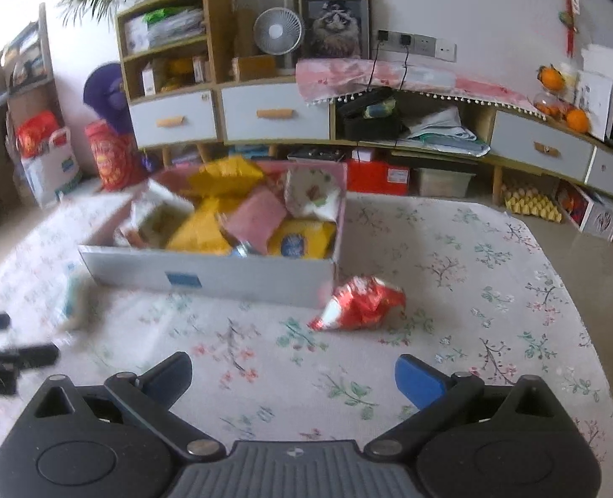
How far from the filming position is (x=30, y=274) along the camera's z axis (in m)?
0.301

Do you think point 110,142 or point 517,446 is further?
point 110,142

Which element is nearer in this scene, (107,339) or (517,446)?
(517,446)

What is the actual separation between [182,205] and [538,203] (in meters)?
1.329

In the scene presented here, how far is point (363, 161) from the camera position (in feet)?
3.415

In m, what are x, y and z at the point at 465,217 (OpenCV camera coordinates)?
(0.201, -0.043, 0.362)

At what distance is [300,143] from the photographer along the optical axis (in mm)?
1070

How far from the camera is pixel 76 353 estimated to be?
206mm

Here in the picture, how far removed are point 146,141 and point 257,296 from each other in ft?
3.664

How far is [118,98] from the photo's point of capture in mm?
1008

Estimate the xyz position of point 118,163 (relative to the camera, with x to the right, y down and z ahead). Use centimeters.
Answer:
(-84.7, -41.4, 120.3)

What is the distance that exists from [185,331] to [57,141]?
5.291ft

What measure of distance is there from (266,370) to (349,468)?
0.528 feet

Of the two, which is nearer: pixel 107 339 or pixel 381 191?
pixel 107 339

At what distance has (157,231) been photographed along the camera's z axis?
265 millimetres

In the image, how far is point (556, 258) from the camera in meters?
0.823

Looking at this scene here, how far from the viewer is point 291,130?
100.4 centimetres

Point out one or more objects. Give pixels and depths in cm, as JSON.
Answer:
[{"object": "fan", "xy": [277, 30], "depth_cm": 89.3}]
